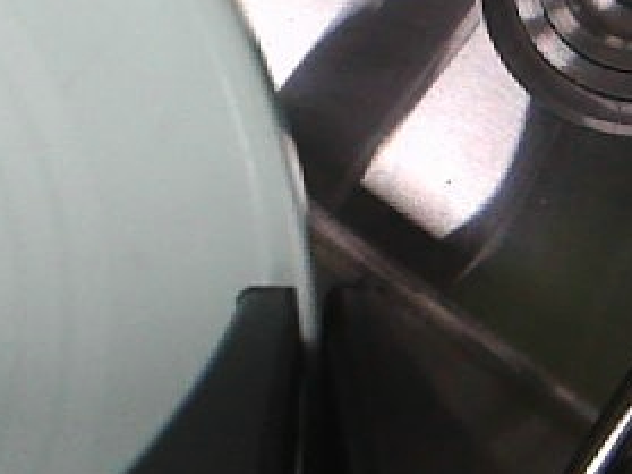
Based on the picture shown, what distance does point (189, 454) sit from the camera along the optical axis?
0.085 metres

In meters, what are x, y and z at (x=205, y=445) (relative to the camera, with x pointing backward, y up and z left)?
(-0.087, -0.015, 0.008)

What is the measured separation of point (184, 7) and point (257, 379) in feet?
0.177

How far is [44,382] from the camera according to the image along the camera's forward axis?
0.148 metres

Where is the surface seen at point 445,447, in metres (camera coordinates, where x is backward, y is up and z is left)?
(-0.087, -0.016, -0.010)

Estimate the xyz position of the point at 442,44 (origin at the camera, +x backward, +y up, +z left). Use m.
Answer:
(-0.461, 0.080, -0.053)

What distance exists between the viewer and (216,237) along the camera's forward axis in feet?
0.445

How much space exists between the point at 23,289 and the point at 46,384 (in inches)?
0.49

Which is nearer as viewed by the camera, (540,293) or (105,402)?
(105,402)

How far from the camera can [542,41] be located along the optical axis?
1.458ft

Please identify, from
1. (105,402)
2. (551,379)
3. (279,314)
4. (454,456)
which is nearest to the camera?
(454,456)

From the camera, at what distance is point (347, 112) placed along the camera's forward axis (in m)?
0.475

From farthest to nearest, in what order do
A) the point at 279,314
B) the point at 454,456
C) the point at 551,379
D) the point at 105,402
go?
1. the point at 551,379
2. the point at 105,402
3. the point at 279,314
4. the point at 454,456

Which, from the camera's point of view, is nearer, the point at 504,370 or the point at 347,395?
the point at 347,395

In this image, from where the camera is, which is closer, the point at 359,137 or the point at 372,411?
the point at 372,411

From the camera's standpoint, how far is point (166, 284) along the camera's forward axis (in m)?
0.139

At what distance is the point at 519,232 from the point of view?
44.3cm

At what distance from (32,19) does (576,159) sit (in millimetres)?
327

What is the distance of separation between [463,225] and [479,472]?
372mm

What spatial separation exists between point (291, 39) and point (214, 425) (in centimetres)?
41.1

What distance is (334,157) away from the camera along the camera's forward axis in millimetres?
477

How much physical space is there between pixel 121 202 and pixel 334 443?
0.053 m

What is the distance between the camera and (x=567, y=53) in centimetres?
44.0
